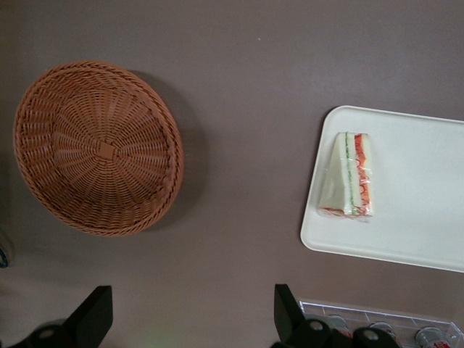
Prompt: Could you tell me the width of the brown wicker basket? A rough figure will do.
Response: ~29 cm

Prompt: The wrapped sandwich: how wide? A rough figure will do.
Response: ~7 cm

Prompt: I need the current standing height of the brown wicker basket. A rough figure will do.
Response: ~6 cm

